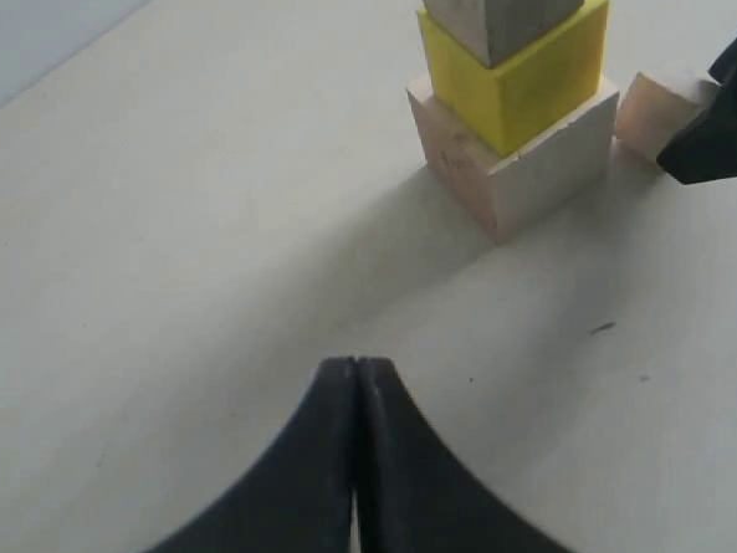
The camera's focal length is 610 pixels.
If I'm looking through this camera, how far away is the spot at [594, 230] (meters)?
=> 0.365 meters
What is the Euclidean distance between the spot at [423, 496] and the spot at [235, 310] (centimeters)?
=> 34.5 centimeters
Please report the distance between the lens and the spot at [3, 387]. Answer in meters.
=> 0.429 meters
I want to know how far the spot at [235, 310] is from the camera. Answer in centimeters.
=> 40.6 centimeters
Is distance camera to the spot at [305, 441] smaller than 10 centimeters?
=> Yes
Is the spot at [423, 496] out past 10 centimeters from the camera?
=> No
